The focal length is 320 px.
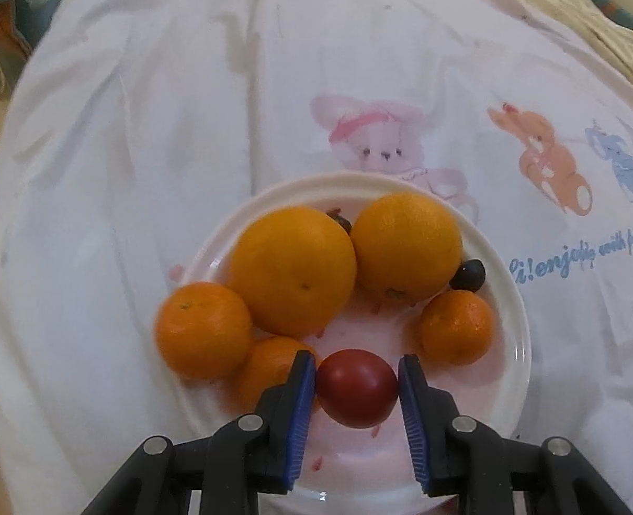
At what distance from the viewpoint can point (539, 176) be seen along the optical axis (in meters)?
0.226

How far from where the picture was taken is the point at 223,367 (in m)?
0.127

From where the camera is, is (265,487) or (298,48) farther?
(298,48)

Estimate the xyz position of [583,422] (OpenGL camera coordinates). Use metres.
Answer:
(0.181, -0.112, -0.143)

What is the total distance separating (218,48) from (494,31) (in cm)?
41.2

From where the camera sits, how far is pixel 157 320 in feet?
0.414

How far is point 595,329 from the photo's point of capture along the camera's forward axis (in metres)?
0.174

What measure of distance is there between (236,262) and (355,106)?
18.0 centimetres

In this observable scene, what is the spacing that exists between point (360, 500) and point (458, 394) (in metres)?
0.084

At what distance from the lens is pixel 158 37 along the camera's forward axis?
0.282 m

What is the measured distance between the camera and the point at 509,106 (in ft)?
0.891

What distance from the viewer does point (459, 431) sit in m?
0.067

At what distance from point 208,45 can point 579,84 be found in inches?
21.09

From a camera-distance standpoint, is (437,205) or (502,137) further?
(502,137)

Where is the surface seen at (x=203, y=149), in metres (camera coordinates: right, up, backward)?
(-0.082, 0.078, -0.214)

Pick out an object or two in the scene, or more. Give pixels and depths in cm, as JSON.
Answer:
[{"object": "white plate", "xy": [516, 312], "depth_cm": 16.6}, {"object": "red cherry tomato", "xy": [357, 388], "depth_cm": 10.8}, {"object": "dark grape", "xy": [467, 275], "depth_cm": 17.0}]

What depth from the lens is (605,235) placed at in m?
0.212

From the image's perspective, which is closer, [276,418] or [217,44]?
[276,418]
